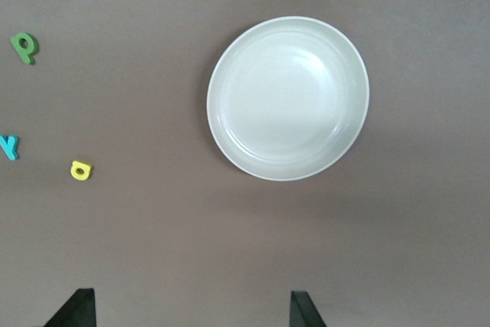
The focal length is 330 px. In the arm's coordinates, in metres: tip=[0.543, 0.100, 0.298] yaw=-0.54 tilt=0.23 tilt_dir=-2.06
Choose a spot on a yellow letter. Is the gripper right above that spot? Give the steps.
Yellow letter: pixel (81, 169)
Where the gripper would land: (204, 146)
Gap right in the picture ~ -0.171 m
Gap up in the picture ~ -0.030 m
Picture right, in the arm's axes = (cos(yaw), sin(yaw)) = (cos(-0.54), sin(-0.54)) = (0.858, -0.514)
Picture up, in the arm's axes = (-sin(yaw), cos(yaw)) = (0.514, 0.858)
Move = gap right * picture right + gap up * picture up = -0.171 * (0.858, -0.514) + (-0.030) * (0.514, 0.858) = (-0.162, 0.062) m
Target = tip + move = (0.543, 0.100) + (-0.162, 0.062) = (0.381, 0.162) m
Length of the move = sqrt((-0.162)**2 + 0.062**2) = 0.173 m
Lined up (within 0.02 m)? 0.173 >= 0.02, so no
